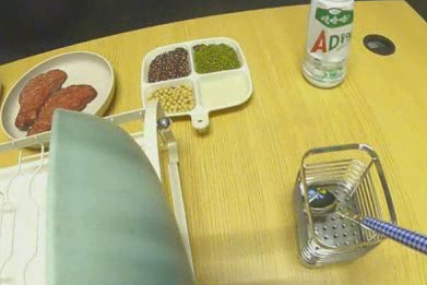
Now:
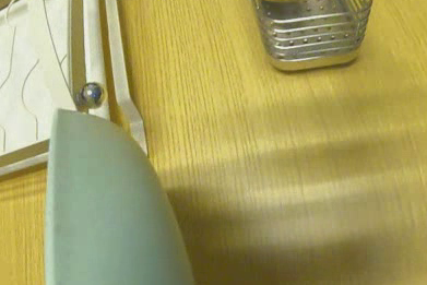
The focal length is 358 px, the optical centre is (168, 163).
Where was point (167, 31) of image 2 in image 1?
[219, 216]
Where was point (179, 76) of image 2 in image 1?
[229, 261]
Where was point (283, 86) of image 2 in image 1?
[306, 278]
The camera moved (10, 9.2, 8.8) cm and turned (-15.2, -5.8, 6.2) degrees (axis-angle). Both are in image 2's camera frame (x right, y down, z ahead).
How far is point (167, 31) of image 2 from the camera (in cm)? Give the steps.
Match in image 1: (219, 216)
Lens distortion: too large to triangulate
Estimated depth ≈ 30.3 cm
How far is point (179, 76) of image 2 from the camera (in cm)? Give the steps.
Match in image 1: (229, 261)
Lens distortion: too large to triangulate
Estimated depth ≈ 28.3 cm
